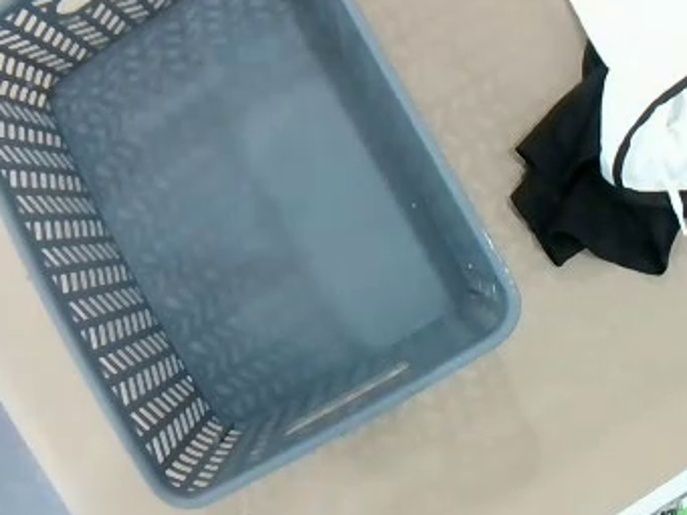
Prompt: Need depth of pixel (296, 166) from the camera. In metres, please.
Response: Its depth is about 0.487 m.

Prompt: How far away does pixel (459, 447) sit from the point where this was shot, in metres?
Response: Its depth is about 0.489 m.

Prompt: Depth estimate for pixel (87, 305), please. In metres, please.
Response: I'd say 0.414 m.

